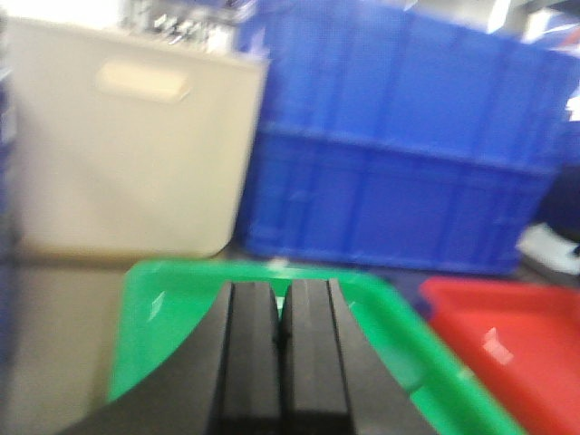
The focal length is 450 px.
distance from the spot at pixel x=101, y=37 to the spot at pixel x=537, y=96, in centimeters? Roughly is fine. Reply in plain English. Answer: The direct distance between the spot at pixel x=101, y=37 and the spot at pixel x=537, y=96 works out to 52 cm.
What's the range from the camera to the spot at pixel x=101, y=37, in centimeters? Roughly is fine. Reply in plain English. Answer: Along the camera's viewing axis, the spot at pixel x=101, y=37 is 41 cm out.
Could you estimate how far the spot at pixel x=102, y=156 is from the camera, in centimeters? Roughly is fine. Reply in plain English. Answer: The z-distance from the camera to the spot at pixel x=102, y=156 is 44 cm.
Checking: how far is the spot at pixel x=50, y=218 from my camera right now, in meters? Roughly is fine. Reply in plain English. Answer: From the lens, the spot at pixel x=50, y=218 is about 0.46 m away.
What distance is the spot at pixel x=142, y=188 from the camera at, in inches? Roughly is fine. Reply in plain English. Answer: Looking through the camera, the spot at pixel x=142, y=188 is about 18 in away.
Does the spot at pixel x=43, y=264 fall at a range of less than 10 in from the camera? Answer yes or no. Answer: No.
